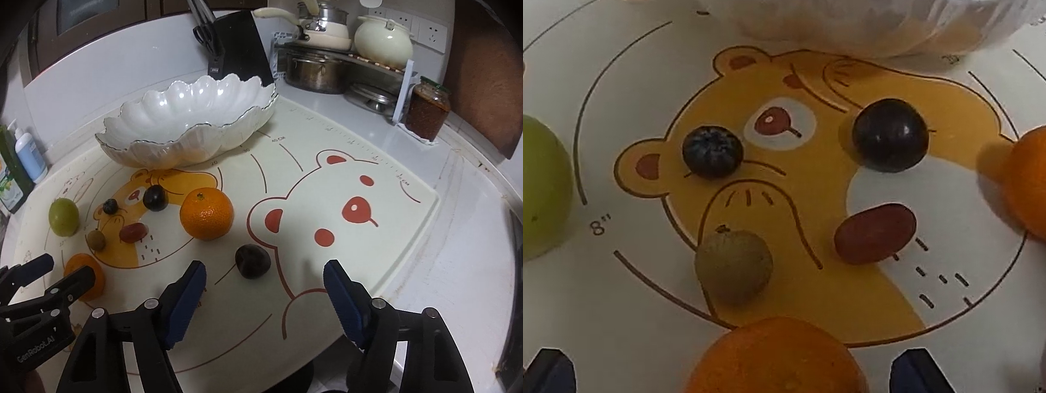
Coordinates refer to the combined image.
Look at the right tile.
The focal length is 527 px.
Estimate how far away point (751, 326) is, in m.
0.128
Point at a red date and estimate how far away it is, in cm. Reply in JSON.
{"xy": [874, 232], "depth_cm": 16.7}
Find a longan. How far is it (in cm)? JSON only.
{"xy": [733, 267], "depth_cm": 15.4}
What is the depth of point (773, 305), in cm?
16.5
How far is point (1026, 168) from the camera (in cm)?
17.0
